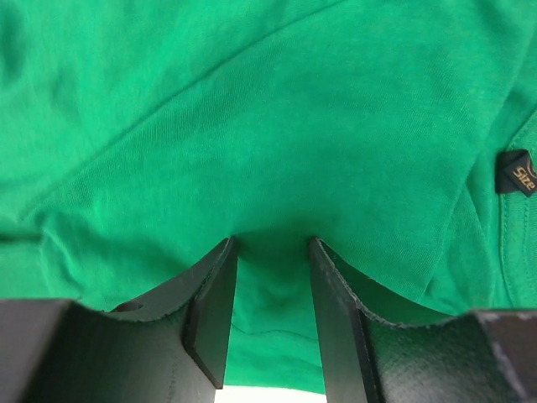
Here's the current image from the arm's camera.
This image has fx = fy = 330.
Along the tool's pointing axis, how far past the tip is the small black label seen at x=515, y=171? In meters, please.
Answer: ~0.010m
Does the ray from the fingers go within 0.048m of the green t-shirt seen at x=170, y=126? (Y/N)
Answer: N
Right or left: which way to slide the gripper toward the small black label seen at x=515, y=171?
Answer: Right
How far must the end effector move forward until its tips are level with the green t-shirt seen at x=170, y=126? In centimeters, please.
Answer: ~2.8cm
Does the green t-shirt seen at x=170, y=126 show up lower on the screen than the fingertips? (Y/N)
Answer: N
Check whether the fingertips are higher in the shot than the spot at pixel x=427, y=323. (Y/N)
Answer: Y
